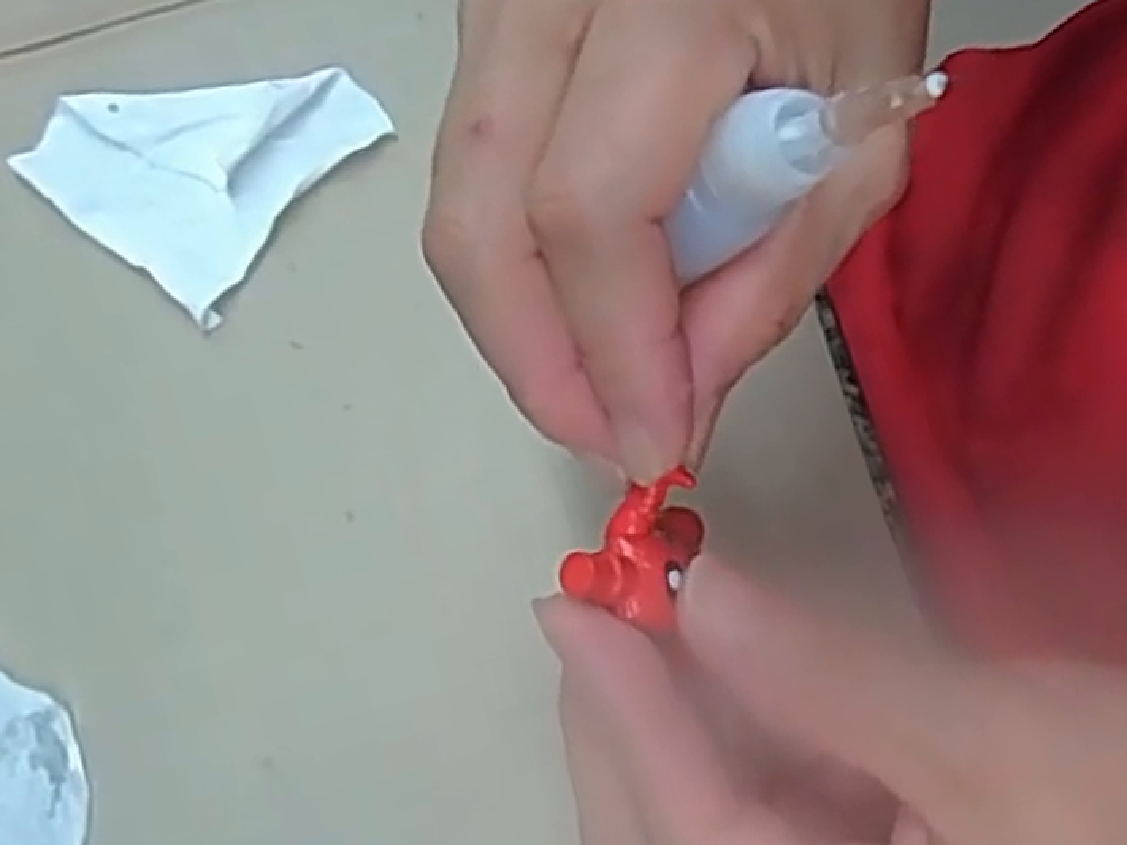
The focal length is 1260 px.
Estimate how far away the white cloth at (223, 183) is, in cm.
36.8
